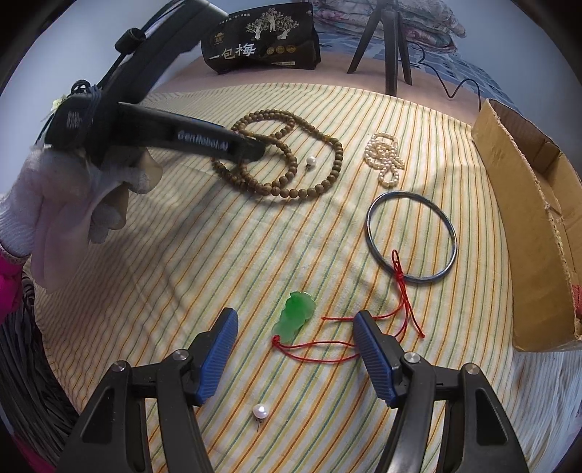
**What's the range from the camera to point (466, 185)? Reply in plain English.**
That's 14.9 centimeters.

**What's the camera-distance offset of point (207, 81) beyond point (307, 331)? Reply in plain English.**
Approximately 20.6 centimeters.

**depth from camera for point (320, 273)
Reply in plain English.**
About 12.9 centimeters from the camera.

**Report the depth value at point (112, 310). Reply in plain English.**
Around 13.1 centimeters.

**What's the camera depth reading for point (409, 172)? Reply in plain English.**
Approximately 15.8 centimeters.

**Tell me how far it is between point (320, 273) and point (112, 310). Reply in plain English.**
It's about 16.2 centimeters.

